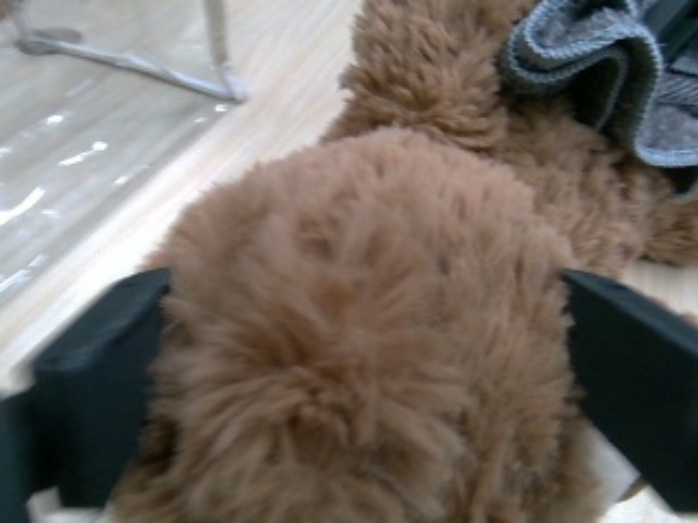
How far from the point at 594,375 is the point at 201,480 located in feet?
0.224

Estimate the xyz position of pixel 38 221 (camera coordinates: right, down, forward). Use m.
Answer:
(-0.165, -0.021, 0.241)

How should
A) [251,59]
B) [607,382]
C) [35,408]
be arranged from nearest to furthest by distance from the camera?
[35,408]
[607,382]
[251,59]

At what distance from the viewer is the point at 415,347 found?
0.256ft

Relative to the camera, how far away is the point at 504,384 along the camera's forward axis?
0.082 meters

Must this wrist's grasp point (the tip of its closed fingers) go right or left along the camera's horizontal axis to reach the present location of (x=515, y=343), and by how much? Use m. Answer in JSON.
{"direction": "right", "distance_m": 0.027}

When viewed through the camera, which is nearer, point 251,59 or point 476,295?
point 476,295

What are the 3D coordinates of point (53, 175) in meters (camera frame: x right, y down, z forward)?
(-0.172, -0.050, 0.264)

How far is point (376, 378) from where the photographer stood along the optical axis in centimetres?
7.4

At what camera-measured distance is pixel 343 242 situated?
85 millimetres

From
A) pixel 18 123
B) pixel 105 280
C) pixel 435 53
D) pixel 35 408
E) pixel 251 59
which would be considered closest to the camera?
pixel 35 408

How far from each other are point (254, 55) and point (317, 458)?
360 millimetres

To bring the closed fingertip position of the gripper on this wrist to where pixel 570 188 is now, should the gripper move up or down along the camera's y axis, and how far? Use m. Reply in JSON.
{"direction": "up", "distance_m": 0.033}

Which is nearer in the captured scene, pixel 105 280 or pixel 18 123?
pixel 105 280

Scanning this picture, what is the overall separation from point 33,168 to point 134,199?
6.9 centimetres

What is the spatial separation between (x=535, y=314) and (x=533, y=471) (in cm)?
2.7

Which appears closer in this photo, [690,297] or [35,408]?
[35,408]

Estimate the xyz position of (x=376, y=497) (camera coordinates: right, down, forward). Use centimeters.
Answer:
(0.4, 3.5, 6.9)

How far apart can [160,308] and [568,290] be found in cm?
7.6

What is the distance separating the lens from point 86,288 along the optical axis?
0.217m

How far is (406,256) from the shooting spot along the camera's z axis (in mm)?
85

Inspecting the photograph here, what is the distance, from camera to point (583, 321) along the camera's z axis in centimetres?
8.8

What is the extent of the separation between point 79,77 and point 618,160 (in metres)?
0.343

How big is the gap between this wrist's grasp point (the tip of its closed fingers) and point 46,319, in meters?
0.168

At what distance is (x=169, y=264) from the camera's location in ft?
0.297

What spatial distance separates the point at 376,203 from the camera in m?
0.090

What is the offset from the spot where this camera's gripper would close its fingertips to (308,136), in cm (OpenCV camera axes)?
(-2.9, -8.9, 19.2)
